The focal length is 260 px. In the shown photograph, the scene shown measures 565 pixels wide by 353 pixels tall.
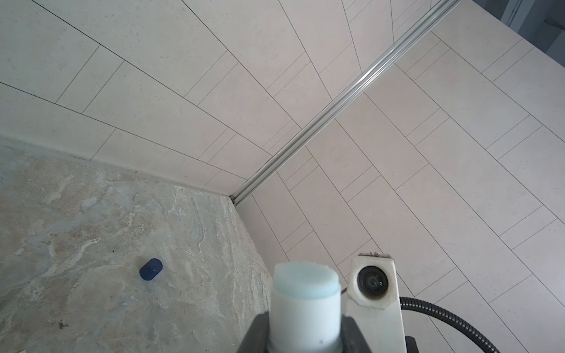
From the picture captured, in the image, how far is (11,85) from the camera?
397 millimetres

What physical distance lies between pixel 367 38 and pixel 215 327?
2.495 ft

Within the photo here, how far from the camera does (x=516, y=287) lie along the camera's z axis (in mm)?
562

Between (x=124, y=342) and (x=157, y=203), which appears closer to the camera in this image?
(x=124, y=342)

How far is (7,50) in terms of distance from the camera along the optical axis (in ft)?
1.21

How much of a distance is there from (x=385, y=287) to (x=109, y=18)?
19.47 inches

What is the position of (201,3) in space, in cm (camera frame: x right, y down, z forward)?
(-13.4, -27.4, 44.6)

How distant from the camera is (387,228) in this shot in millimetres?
709

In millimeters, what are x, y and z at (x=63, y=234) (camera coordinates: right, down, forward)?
(-316, 78, 390)

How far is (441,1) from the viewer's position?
746mm

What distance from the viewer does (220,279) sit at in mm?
583

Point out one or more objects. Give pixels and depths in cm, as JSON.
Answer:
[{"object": "small dark-blue plastic cap", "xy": [151, 269], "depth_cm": 43.7}, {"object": "glue stick", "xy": [306, 309], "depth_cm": 7.0}]

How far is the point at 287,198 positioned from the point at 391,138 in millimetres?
379

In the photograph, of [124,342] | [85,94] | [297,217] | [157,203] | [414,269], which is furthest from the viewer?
[297,217]

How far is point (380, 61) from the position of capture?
79.4cm

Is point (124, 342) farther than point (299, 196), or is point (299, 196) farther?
point (299, 196)

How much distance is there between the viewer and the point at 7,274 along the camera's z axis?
0.31 m

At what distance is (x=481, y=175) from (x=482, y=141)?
87mm
